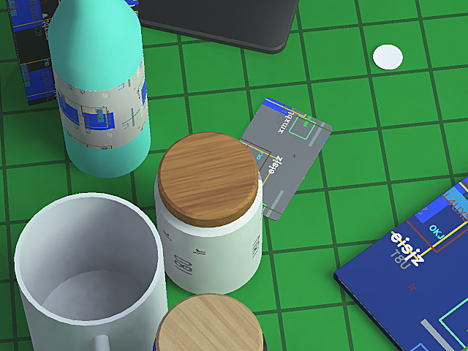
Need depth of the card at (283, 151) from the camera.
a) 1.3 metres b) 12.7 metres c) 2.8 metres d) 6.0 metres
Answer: a
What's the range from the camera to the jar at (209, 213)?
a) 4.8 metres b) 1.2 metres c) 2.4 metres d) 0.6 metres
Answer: b
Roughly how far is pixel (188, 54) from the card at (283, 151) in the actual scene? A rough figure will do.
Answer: 0.1 metres
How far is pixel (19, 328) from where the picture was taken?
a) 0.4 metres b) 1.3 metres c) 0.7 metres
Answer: b
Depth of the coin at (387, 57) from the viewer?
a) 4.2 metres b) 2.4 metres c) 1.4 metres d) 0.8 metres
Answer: c
